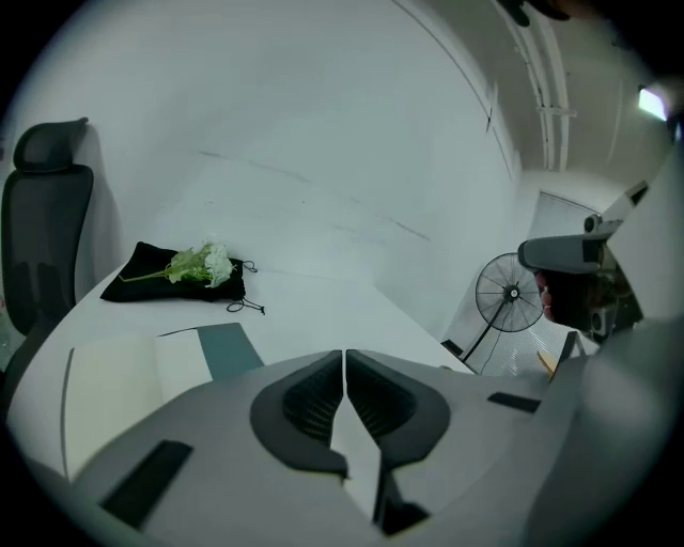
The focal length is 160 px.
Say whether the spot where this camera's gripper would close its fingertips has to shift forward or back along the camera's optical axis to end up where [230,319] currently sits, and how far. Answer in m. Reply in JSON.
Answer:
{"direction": "forward", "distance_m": 0.166}

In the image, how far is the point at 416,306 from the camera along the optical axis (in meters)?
1.072

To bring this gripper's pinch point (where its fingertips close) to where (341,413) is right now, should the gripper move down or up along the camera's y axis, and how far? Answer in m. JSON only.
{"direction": "down", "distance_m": 0.159}

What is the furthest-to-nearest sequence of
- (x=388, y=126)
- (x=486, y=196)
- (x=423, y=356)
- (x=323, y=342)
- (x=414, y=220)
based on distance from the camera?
(x=486, y=196) > (x=414, y=220) > (x=388, y=126) > (x=423, y=356) > (x=323, y=342)

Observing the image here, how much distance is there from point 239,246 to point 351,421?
1.686ft

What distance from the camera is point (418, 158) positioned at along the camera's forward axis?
0.583m

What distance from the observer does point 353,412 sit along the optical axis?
20.5 centimetres

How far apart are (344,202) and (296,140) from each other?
9.89 inches

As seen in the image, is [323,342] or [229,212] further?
[229,212]

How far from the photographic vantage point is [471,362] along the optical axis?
154.4 cm

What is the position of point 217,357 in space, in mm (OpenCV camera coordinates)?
(-199, 132, 198)

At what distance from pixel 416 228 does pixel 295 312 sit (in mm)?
685

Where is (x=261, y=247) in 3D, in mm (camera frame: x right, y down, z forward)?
(-262, -84, 474)

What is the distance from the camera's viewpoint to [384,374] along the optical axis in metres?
0.071

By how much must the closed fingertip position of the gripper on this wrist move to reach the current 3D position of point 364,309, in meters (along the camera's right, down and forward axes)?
(0.061, 0.065, 0.414)

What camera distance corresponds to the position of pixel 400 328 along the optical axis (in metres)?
0.483

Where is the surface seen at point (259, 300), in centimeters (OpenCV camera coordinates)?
(-20.7, 6.6, 36.4)

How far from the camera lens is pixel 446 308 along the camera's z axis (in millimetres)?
1382

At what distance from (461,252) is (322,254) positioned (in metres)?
1.127

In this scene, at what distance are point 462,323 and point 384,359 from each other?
2.181 meters

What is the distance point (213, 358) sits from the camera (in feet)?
0.633

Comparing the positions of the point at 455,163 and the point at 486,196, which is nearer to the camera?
the point at 455,163

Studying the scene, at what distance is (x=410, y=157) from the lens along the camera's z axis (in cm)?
56.6

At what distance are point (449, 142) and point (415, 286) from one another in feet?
2.798

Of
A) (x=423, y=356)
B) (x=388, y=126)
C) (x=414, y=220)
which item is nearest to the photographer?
(x=423, y=356)

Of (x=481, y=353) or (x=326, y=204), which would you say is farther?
(x=481, y=353)

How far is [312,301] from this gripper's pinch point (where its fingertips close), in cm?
35.7
